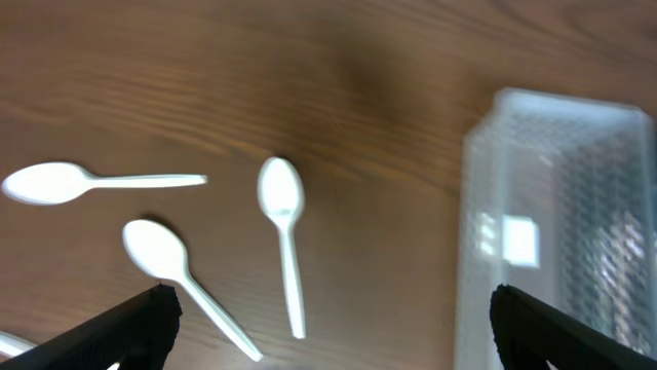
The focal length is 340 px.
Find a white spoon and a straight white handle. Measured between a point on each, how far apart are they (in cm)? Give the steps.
White spoon: pixel (279, 180), depth ≈ 32.7 cm
Straight white handle: pixel (171, 180), depth ≈ 32.5 cm
Difference in the image plane ≈ 10.6 cm
Depth difference = 32.7 - 32.5 = 0.2 cm
Straight-line distance = √(difference in the image plane² + depth difference²) = √(10.6² + 0.2²) = 10.6 cm
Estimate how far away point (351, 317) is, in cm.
31.7
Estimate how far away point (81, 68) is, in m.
0.338
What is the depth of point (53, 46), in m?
0.340
